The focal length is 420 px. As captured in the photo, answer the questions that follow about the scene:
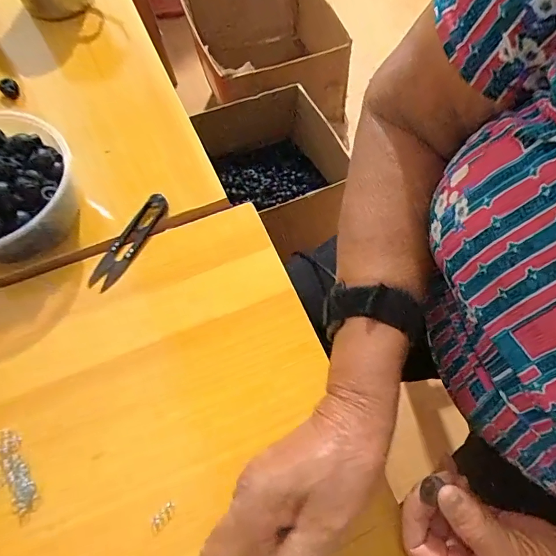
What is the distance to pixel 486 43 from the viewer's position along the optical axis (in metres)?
0.198

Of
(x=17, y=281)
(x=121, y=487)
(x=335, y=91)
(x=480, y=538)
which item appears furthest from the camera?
(x=335, y=91)

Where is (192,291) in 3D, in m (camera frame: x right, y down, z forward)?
(-0.072, 0.013, 0.380)

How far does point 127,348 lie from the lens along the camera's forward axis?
0.359 metres

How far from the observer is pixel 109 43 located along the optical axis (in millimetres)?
560

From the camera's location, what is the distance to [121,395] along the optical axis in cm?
34.3

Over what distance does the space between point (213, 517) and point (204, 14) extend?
1.062 meters

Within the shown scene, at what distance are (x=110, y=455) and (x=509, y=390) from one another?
28.7cm

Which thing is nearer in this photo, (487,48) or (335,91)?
(487,48)

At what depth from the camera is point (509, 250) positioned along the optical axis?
20.0 centimetres

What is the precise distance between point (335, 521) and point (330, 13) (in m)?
1.194

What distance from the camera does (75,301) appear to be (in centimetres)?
37.9

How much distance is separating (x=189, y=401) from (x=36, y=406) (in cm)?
11.2

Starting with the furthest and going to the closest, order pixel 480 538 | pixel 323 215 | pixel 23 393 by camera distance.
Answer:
pixel 323 215 > pixel 23 393 > pixel 480 538

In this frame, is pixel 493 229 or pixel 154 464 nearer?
pixel 493 229

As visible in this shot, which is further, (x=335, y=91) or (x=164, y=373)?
(x=335, y=91)

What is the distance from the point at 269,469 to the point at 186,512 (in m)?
0.109

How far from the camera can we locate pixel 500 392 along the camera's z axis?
0.269 m

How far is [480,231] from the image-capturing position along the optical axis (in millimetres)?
214

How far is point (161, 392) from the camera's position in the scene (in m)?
0.344

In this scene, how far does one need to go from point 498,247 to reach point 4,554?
14.47 inches

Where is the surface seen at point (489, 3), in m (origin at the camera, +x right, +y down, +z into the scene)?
(0.098, -0.126, 0.189)

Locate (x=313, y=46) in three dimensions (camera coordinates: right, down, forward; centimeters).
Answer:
(10.0, -60.8, 114.0)
